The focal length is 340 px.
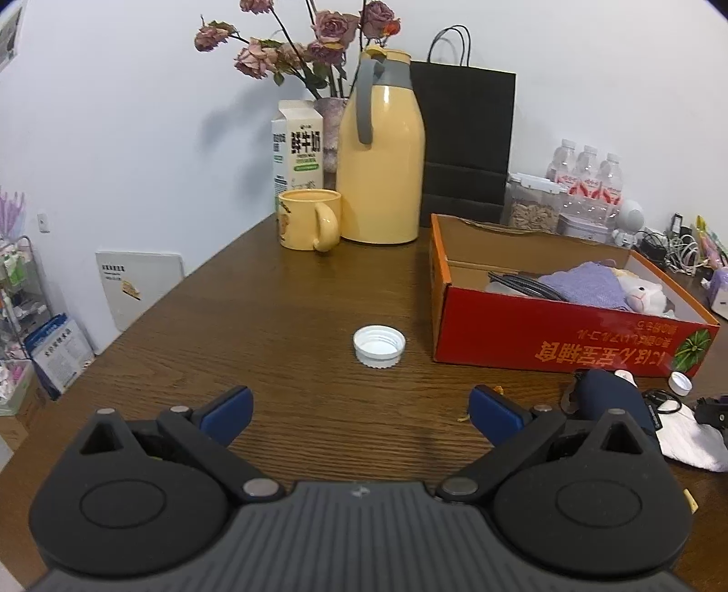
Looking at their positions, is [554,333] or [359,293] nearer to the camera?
[554,333]

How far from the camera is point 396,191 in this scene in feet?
1.613

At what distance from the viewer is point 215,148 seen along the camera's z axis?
0.734 metres

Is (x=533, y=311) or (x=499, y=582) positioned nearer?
(x=499, y=582)

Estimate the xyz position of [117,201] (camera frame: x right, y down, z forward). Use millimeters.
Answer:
(-773, -328, 835)

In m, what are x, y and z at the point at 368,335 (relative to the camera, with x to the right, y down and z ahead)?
(0.006, 0.025, 0.283)

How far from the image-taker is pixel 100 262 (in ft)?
3.103

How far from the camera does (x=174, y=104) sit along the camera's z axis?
0.682 m

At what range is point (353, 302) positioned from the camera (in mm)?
364

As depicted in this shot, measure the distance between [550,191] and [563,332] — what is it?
42.5cm

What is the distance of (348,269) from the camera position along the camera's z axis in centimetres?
44.1

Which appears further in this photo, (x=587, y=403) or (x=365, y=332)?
(x=365, y=332)

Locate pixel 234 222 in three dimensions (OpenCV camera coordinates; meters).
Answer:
(-0.331, -0.213, 0.823)

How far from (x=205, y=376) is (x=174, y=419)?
0.597 feet

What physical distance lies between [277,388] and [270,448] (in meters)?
0.056

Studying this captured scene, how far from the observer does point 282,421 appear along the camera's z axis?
0.715ft

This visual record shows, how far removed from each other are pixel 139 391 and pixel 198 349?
0.070 metres

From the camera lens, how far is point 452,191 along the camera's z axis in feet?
1.988

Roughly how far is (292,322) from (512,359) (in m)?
0.206

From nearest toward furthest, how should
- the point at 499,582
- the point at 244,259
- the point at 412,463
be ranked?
1. the point at 499,582
2. the point at 412,463
3. the point at 244,259

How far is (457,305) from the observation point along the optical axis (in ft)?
0.805

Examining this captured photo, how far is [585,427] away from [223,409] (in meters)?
0.118

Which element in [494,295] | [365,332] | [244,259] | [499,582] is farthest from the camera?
[244,259]
